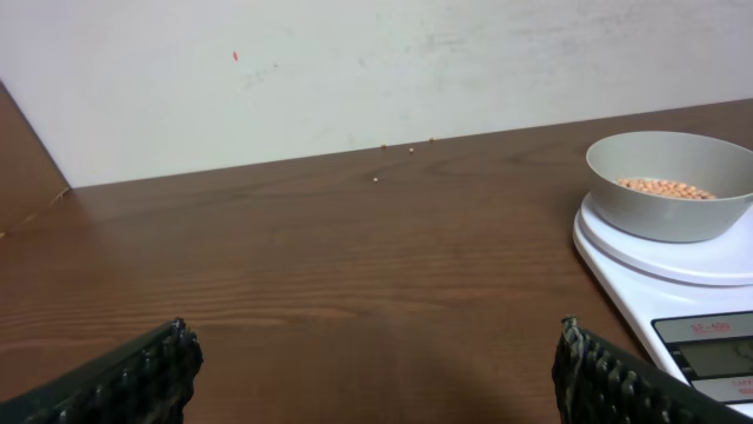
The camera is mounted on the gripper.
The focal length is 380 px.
### Sideways, where's the bowl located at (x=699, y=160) compared to the fingertips in inches?
right 10.7 inches

